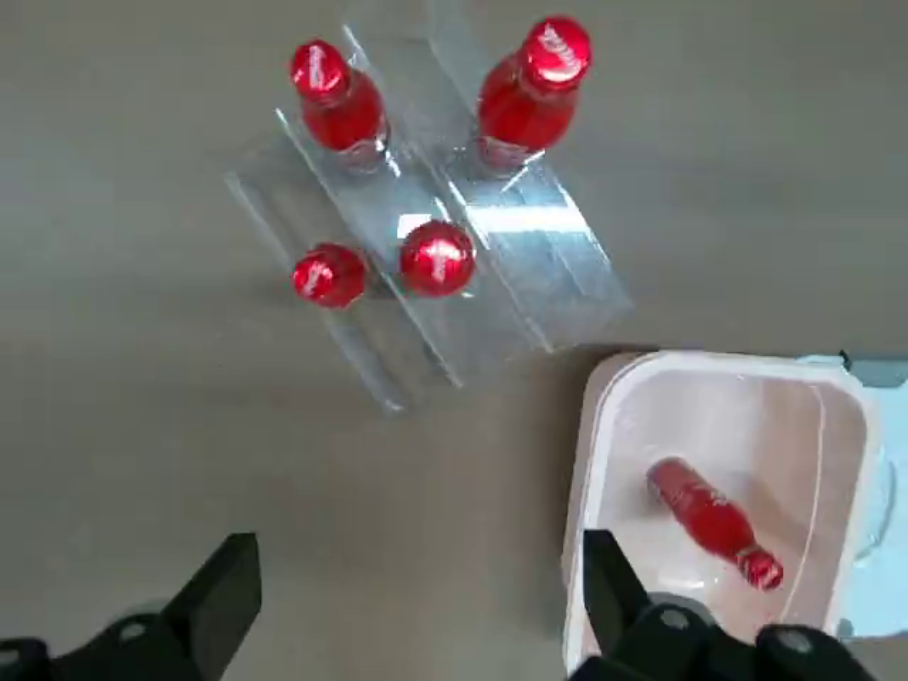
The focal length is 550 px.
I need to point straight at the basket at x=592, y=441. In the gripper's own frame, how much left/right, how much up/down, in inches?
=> 4.8 in to the right, then 2.5 in down.
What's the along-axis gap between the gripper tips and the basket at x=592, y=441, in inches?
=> Approximately 11.7 in.
